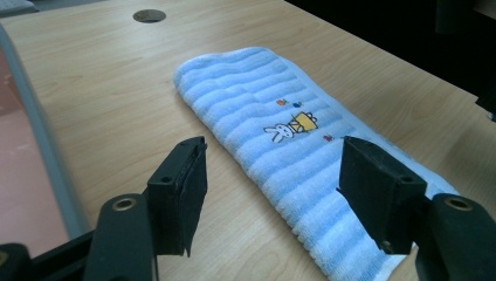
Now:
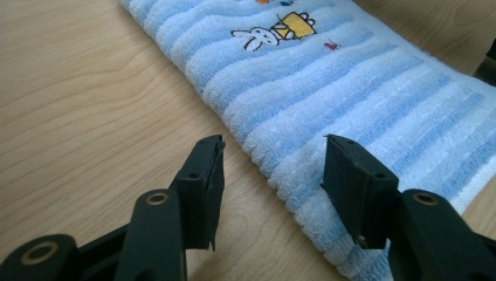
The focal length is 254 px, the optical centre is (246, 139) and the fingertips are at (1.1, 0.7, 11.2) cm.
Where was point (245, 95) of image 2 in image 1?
[276, 174]
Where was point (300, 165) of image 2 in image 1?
[312, 219]
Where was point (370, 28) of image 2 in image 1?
[353, 124]
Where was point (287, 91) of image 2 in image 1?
[301, 171]
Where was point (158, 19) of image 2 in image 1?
[215, 117]
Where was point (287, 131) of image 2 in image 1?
[303, 198]
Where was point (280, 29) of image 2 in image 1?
[294, 125]
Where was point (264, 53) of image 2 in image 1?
[286, 144]
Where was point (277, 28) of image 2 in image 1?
[292, 124]
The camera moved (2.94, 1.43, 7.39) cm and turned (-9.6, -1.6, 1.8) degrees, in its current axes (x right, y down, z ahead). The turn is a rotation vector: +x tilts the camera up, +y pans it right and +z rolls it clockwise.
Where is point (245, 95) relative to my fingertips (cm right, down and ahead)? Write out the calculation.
Same point in image 1: (276, 174)
Lens distortion: small
With the camera's turn undone = (276, 174) rotated by (9.6, 1.6, -1.8) degrees = (283, 130)
Parallax in x = 283 − 245 = 38 px
Pixels from centre = 283 − 246 = 37 px
Depth = (focal length × move right − pixels from centre × move ahead) ÷ parallax = (254 × 2.94 − 37 × 7.39) ÷ 38 = (746.76 − 273.43) ÷ 38 = 473.33 ÷ 38 = 12.5 cm
Right of the camera = (x − centre x) × depth ÷ focal length = (245 − 246) × 12.5 ÷ 254 = 0.0 cm
Down from the camera = (y − centre y) × depth ÷ focal length = (95 − 139) × 12.5 ÷ 254 = -2.2 cm
Offset = (right, down, depth) − fingertips = (0.0, -2.2, 12.5) − (1.1, 0.7, 11.2) = (-1.1, -2.9, 1.3) cm
Between the fingers? no
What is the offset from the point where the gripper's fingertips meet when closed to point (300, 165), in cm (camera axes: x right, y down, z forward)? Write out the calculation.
Same point in image 1: (312, 219)
Lens distortion: small
With the camera's turn undone = (312, 219) rotated by (9.6, 1.6, -1.8) degrees = (319, 172)
Parallax in x = 319 − 300 = 19 px
Pixels from centre = 319 − 246 = 73 px
Depth = (focal length × move right − pixels from centre × move ahead) ÷ parallax = (254 × 2.94 − 73 × 7.39) ÷ 19 = (746.76 − 539.47) ÷ 19 = 207.29 ÷ 19 = 10.9 cm
Right of the camera = (x − centre x) × depth ÷ focal length = (300 − 246) × 10.9 ÷ 254 = 2.3 cm
Down from the camera = (y − centre y) × depth ÷ focal length = (165 − 139) × 10.9 ÷ 254 = 1.1 cm
Offset = (right, down, depth) − fingertips = (2.3, 1.1, 10.9) − (1.1, 0.7, 11.2) = (1.2, 0.4, -0.3) cm
Between the fingers? yes
